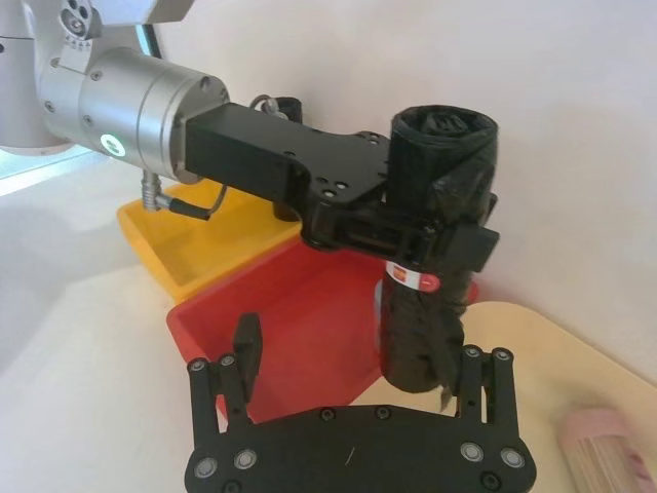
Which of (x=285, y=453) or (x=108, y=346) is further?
(x=108, y=346)

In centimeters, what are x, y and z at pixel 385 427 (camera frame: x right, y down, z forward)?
(1.5, 4.9, 10.8)

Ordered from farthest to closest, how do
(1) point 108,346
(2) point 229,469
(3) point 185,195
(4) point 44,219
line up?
(4) point 44,219, (3) point 185,195, (1) point 108,346, (2) point 229,469

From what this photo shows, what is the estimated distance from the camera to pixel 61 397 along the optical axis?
0.394m

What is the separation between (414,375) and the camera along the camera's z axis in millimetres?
225

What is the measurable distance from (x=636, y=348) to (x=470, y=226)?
0.763 ft

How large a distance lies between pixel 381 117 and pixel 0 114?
1.027ft

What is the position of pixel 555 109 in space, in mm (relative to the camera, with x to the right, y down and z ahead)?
(152, -93, 270)

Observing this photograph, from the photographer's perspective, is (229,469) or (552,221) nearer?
(229,469)

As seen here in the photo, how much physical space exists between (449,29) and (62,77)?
0.862 feet

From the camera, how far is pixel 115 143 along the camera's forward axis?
0.195m

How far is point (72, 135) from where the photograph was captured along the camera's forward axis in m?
0.200

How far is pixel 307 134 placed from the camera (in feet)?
0.661

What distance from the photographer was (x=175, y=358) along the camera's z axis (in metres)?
0.412

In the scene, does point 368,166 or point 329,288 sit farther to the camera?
point 329,288

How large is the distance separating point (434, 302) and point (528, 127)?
0.589 ft

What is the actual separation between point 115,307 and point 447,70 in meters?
0.425

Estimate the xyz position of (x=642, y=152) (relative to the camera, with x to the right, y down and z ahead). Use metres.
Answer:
(0.187, -0.057, 0.240)

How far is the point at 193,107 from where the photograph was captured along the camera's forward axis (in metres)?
0.190

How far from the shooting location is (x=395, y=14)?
34.0 centimetres

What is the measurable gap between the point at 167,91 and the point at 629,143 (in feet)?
0.866

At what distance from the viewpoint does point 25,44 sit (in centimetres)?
17.9

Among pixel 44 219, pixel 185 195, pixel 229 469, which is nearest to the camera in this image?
pixel 229 469
